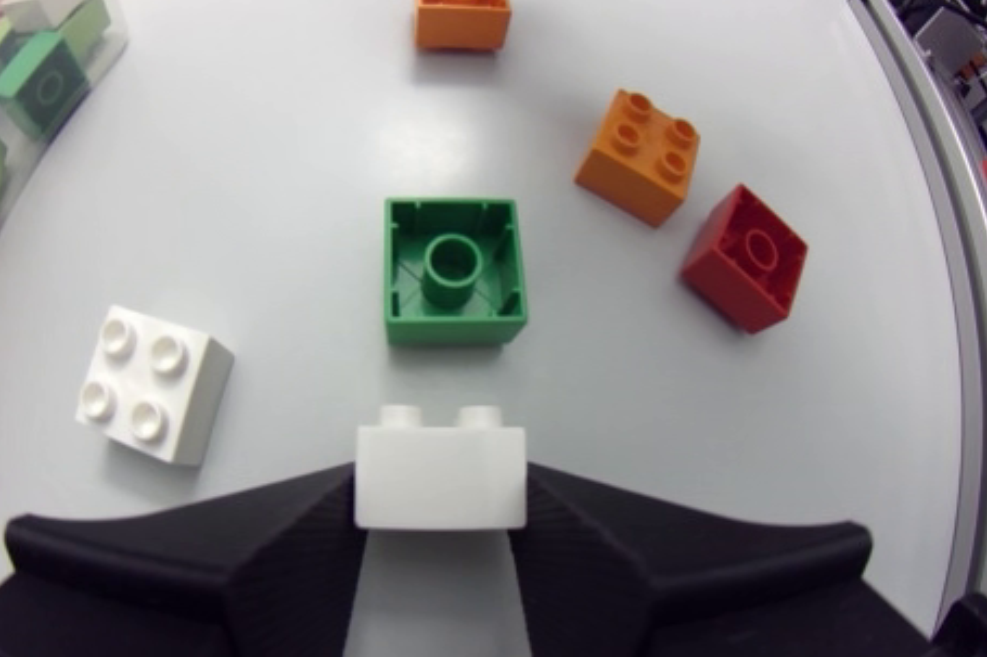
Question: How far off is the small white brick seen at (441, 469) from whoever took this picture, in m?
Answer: 0.09

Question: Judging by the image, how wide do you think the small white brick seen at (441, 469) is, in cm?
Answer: 2

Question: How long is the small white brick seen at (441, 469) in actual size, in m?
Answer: 0.03

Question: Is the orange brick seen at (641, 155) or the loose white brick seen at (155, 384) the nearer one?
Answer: loose white brick

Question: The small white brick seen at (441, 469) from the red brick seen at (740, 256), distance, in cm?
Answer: 11

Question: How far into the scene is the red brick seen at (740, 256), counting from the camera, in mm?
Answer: 124

